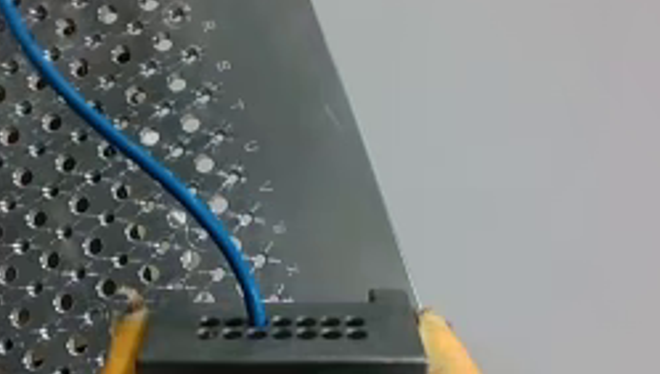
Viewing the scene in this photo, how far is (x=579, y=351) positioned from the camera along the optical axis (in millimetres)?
377

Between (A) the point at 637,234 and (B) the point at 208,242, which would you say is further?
(A) the point at 637,234

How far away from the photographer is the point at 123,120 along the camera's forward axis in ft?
1.193

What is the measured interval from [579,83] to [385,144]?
96 millimetres

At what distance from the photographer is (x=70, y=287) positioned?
34.9 centimetres

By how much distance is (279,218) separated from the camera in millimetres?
363

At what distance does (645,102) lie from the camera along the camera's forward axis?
0.393 m

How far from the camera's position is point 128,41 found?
0.367 m

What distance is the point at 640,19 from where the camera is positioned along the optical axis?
0.397 meters

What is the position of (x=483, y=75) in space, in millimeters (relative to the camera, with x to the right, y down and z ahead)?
(72, -52, 386)

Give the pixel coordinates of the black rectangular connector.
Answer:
(282,351)

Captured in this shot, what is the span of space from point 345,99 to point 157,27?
9.3cm

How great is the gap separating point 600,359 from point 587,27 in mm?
156

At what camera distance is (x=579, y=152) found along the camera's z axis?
387 millimetres

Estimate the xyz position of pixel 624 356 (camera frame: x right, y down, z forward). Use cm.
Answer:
(13.6, 7.9, 37.9)

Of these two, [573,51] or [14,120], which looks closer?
[14,120]

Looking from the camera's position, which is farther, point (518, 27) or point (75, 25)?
point (518, 27)

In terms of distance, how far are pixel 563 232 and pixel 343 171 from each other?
107 millimetres
